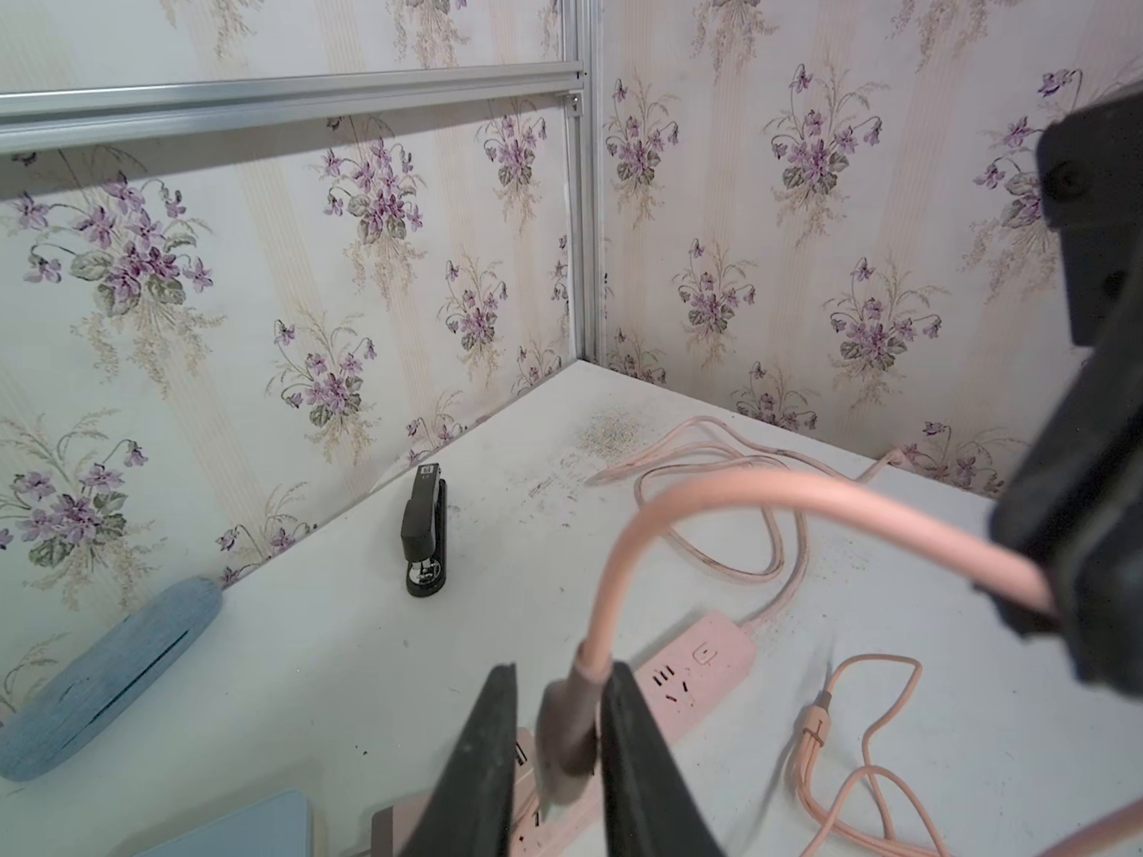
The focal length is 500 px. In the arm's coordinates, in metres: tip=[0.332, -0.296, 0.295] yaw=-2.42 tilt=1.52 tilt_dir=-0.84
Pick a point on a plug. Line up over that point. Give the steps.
Plug: at (566, 729)
Where the gripper would land: (562, 688)
Offset right in the image ≈ 0.000 m
Offset up in the image ≈ -0.006 m
Image right, in the arm's axes = (cos(yaw), sin(yaw)) = (cos(-2.42), sin(-2.42)) = (-0.751, -0.661)
Image up, in the arm's axes = (-sin(yaw), cos(yaw)) = (0.661, -0.751)
Move = offset right · image right + offset up · image up = 0.000 · (-0.751, -0.661) + (-0.006) · (0.661, -0.751) = (-0.004, 0.005) m
New position = tip + move = (0.332, -0.296) + (-0.004, 0.005) = (0.328, -0.291) m
Length of the move = √((-0.004)² + 0.005²) = 0.006 m
Lined up before moving (within 0.02 m)? 0.006 < 0.02, so yes
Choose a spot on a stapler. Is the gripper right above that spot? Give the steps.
Stapler: at (424, 535)
Where the gripper would land: (562, 688)
Offset right in the image ≈ -0.141 m
Offset up in the image ≈ 0.277 m
Image right, in the arm's axes = (cos(yaw), sin(yaw)) = (cos(-2.42), sin(-2.42)) = (-0.751, -0.661)
Image up, in the arm's axes = (-sin(yaw), cos(yaw)) = (0.661, -0.751)
Move = offset right · image right + offset up · image up = -0.141 · (-0.751, -0.661) + 0.277 · (0.661, -0.751) = (0.289, -0.115) m
New position = tip + move = (0.332, -0.296) + (0.289, -0.115) = (0.621, -0.411) m
Length of the move = √(0.289² + (-0.115)²) = 0.311 m
Lined up (within 0.02 m)? 0.311 ≥ 0.02, so no
